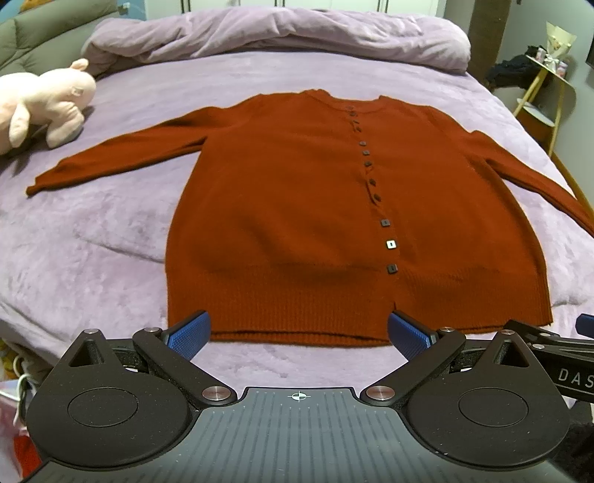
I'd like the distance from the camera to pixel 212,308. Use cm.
Roughly 24.3 centimeters
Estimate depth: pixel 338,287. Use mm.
Roughly 255 millimeters
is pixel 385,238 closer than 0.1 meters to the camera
No
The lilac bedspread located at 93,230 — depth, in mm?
Roughly 297 millimeters
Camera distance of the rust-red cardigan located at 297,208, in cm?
Roughly 30.7 centimeters
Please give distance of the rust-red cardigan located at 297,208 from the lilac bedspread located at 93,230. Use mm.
Roughly 272 millimeters
